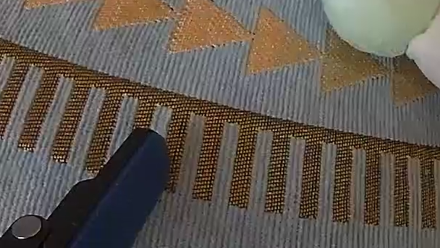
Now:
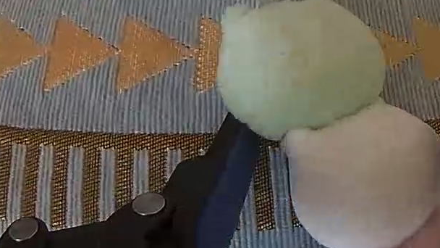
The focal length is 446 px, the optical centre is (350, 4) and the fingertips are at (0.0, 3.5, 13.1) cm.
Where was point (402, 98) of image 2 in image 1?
[368, 112]
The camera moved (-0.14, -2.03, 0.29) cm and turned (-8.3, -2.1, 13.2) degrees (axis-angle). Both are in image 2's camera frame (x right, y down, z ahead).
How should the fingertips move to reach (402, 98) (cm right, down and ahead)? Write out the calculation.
In image 1: (368, 112)
Lens distortion: small
Corrected for the turn = (368, 112) rotated by (8.3, 2.1, -13.2) degrees = (400, 38)
Shift in y = 38 - 98 = -60 px
Pixels from centre = 38 - 4 = 34 px
Depth = (focal length · move down - pixels from centre · move ahead) / shift = (446 · (-2.03) - 34 · 0.29) / (-60) = (-905.38 - 9.86) / (-60) = -915.24 / (-60) = 15.3 cm
Right of the camera = (x - centre x) · depth / focal length = (402 - 350) · 15.3 / 446 = 1.8 cm
Down from the camera = (y - centre y) · depth / focal length = (98 - 4) · 15.3 / 446 = 3.2 cm
From the fingertips = (right, down, depth) - fingertips = (1.8, 3.2, 15.3) - (0.0, 3.5, 13.1) = (1.8, -0.3, 2.2) cm
Would closing now pinch that exact spot? no
